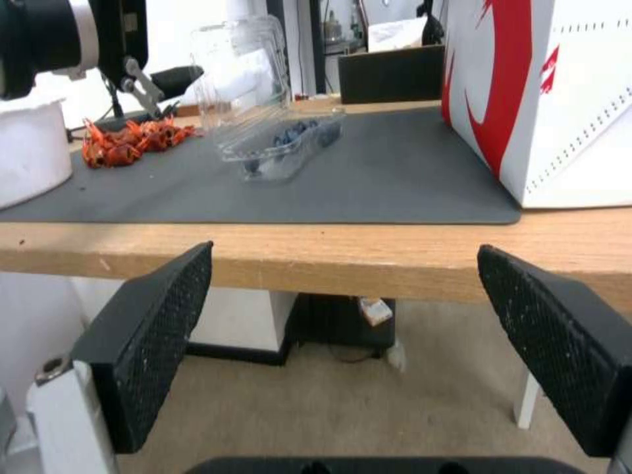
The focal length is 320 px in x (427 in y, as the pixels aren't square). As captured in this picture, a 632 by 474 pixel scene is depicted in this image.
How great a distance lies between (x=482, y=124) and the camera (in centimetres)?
30.3

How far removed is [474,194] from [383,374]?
97.4 centimetres

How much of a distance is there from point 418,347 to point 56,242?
3.844 ft

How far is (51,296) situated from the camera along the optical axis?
1.331 metres

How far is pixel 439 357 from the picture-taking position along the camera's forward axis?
119.2cm

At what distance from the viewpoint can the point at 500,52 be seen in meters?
0.265

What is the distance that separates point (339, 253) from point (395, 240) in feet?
0.142

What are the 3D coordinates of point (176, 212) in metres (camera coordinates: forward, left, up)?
(0.340, 0.150, 0.024)

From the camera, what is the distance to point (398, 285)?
21.9cm

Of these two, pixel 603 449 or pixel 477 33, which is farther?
pixel 477 33

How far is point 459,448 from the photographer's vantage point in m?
0.942

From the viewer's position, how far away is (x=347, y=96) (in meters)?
0.734

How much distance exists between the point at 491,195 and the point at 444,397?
94.0 centimetres

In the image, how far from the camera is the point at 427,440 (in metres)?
0.972

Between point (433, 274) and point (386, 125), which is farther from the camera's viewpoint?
point (386, 125)

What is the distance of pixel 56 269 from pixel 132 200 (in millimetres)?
99

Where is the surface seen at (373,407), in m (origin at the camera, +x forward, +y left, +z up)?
(1.075, -0.189, -0.416)

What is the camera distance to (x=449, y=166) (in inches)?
13.45

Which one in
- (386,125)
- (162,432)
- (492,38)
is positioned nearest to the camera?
(492,38)

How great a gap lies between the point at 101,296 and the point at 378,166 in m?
1.465

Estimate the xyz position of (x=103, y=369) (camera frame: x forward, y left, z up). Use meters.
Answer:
(0.068, 0.046, -0.020)

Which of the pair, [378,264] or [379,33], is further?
[379,33]

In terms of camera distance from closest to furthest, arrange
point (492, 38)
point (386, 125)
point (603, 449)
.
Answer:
point (603, 449)
point (492, 38)
point (386, 125)
